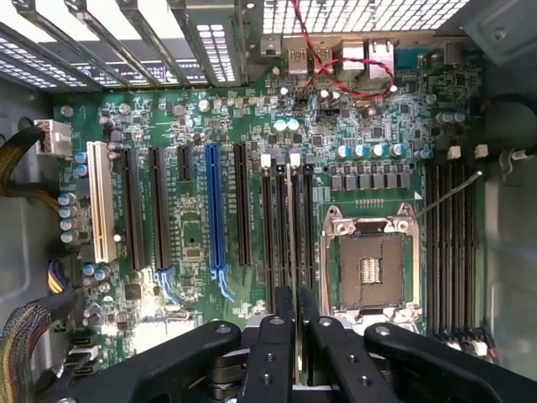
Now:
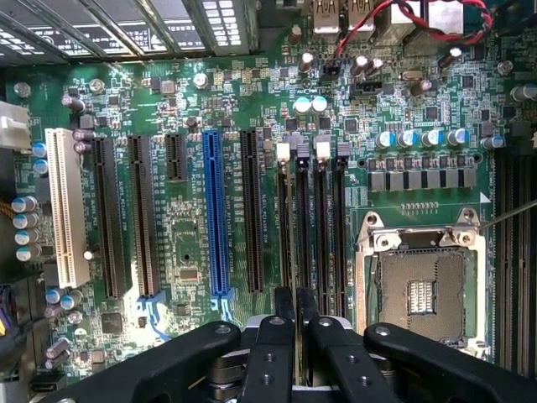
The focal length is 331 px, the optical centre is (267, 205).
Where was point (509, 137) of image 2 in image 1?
[435, 150]
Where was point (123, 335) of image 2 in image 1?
[142, 301]
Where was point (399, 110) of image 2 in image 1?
[354, 129]
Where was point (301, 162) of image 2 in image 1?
[279, 168]
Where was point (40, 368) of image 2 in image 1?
[77, 327]
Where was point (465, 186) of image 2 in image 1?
[402, 187]
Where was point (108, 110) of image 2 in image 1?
[132, 127]
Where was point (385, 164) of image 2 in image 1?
[343, 169]
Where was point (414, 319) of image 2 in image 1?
[366, 288]
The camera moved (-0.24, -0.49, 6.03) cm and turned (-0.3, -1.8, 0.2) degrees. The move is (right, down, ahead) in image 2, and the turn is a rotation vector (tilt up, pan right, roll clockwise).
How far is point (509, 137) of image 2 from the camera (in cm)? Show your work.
Same point in image 1: (435, 150)
Lens distortion: small
Corrected for the turn = (435, 150) rotated by (0.3, 1.8, -0.2) degrees = (448, 147)
Shift in x = 448 - 509 = -61 px
Pixels from centre = 448 - 267 = 181 px
Depth = (focal length * move right - pixels from centre * move ahead) / shift = (331 * (-0.24) - 181 * 6.03) / (-61) = (-79.44 - 1091.43) / (-61) = -1170.87 / (-61) = 19.2 cm
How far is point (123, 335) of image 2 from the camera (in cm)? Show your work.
Same point in image 1: (142, 301)
Lens distortion: small
Corrected for the turn = (142, 301) rotated by (0.3, 1.8, -0.2) degrees = (154, 298)
Shift in y = 298 - 335 = -37 px
Pixels from centre = 298 - 205 = 93 px
Depth = (focal length * move down - pixels from centre * move ahead) / shift = (331 * (-0.49) - 93 * 6.03) / (-37) = (-162.19 - 560.79) / (-37) = -722.98 / (-37) = 19.5 cm
